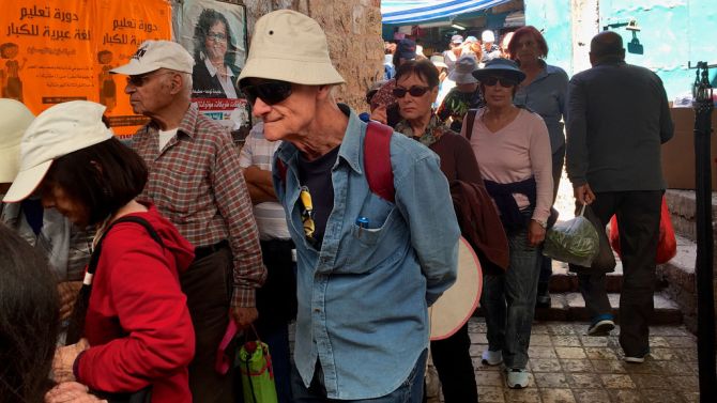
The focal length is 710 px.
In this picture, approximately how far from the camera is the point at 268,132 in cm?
217

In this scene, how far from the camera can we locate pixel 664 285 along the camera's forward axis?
20.4ft

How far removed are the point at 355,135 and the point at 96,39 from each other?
2.00 m

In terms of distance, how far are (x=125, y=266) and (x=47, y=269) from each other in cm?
88

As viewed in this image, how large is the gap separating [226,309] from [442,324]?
103 centimetres

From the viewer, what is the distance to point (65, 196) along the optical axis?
2.20 meters

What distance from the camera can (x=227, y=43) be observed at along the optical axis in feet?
14.7

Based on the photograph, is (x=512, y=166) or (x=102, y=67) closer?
(x=102, y=67)

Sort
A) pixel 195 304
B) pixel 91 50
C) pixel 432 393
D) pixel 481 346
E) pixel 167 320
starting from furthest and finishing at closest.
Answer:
pixel 481 346 → pixel 432 393 → pixel 91 50 → pixel 195 304 → pixel 167 320

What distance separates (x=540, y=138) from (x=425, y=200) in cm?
245

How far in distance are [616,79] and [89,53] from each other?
138 inches

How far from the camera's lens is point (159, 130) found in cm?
331

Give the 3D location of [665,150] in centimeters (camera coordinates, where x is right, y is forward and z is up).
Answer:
(304, 702, 51)

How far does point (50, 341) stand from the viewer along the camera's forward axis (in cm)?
117

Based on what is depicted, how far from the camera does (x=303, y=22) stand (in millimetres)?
2170

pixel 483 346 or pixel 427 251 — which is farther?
pixel 483 346

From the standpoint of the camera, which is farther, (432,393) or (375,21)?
(375,21)

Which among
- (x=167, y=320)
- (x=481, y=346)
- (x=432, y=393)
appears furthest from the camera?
(x=481, y=346)

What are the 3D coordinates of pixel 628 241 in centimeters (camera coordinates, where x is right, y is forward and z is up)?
(193, 505, -28)

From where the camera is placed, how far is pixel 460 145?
372cm

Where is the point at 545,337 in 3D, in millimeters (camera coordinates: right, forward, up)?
(1474, 5594, -1072)

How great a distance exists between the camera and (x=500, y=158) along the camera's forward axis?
14.6 ft

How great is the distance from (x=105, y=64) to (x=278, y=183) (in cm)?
162
